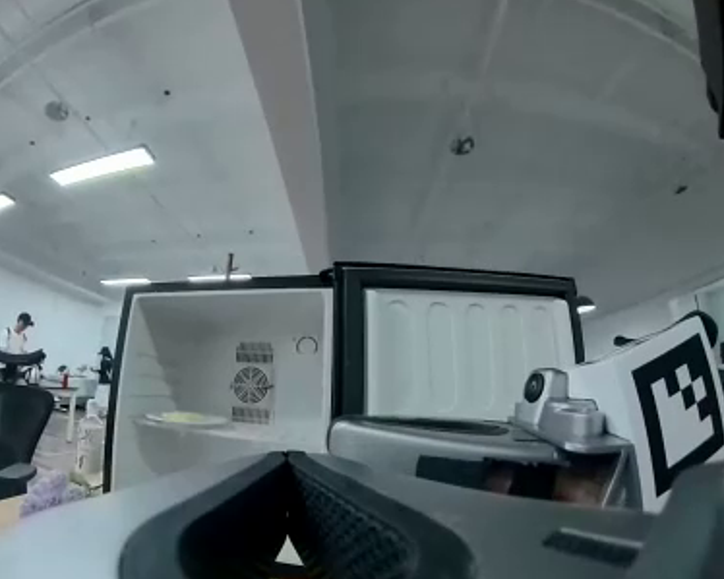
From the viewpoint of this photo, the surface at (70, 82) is 5.1 ft away.
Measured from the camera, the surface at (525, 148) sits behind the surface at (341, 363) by 8.5 ft.
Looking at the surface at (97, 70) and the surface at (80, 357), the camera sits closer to the surface at (97, 70).
